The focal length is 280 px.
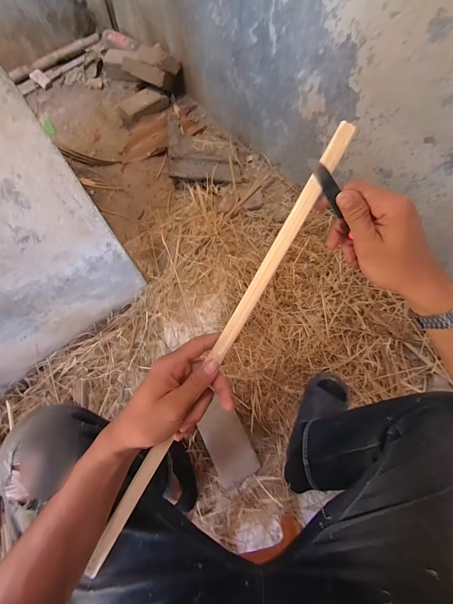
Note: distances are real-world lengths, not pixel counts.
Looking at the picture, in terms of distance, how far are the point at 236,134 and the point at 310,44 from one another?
511 millimetres

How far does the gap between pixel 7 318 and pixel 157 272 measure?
451 millimetres

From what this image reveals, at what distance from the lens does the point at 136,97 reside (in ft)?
4.090

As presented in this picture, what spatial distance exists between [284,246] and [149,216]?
0.893m

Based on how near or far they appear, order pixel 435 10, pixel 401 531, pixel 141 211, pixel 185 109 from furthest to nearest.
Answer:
pixel 185 109
pixel 141 211
pixel 435 10
pixel 401 531

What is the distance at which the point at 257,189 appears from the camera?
1.074 m

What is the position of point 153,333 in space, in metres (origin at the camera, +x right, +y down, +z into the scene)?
(-0.233, 0.103, 0.899)

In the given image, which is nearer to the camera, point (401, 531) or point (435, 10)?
point (401, 531)

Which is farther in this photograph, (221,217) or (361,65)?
(221,217)

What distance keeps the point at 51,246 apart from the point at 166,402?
462mm

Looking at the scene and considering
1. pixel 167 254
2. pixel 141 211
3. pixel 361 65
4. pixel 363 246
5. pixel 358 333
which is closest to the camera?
pixel 363 246

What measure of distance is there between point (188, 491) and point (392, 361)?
672mm

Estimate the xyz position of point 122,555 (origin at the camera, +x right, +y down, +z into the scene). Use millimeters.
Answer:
(-133, 327, 360)

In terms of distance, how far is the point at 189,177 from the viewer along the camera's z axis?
1.081 metres

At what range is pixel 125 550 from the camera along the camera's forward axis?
363 millimetres

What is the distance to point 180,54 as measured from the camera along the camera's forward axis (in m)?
1.181

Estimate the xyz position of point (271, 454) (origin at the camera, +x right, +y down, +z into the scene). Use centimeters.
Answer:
(12.3, 41.5, 76.2)

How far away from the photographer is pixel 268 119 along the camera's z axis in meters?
1.018

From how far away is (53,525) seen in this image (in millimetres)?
280

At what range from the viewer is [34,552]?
27.7cm

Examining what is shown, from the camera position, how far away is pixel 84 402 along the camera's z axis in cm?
78.5

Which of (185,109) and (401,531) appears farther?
(185,109)

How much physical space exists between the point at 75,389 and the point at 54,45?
162.9cm
